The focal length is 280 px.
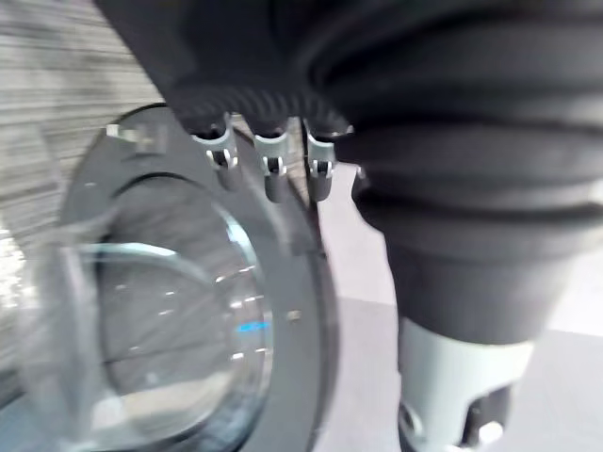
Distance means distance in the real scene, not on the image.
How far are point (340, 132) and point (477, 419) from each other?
0.115 m

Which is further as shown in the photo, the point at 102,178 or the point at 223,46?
the point at 102,178

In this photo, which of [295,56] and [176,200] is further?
[176,200]

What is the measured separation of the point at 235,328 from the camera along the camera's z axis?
262 mm

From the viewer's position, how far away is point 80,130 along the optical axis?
22.98 inches

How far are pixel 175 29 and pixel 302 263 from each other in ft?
0.583

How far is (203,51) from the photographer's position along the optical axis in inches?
2.68

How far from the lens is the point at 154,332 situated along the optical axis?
297 millimetres

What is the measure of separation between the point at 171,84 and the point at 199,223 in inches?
8.28

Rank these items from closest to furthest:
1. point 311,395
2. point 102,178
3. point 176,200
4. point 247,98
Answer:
point 247,98 < point 311,395 < point 176,200 < point 102,178

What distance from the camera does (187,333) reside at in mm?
284

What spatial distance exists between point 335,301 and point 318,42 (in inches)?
7.49

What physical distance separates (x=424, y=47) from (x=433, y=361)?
0.198 feet

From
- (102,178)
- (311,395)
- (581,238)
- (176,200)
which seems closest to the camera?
(581,238)

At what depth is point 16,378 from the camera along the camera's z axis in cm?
51.7

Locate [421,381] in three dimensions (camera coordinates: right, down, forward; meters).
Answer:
(0.026, 0.035, 0.067)

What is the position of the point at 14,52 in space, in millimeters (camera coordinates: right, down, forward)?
(-516, -315, 484)

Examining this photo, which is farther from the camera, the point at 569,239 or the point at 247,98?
the point at 247,98

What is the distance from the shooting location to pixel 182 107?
9.3cm

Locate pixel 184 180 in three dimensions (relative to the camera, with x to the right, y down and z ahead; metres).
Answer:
(-0.124, -0.052, 0.282)

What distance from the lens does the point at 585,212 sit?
49mm

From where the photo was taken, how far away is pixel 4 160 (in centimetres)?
48.7

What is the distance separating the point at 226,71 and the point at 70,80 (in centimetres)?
71.3
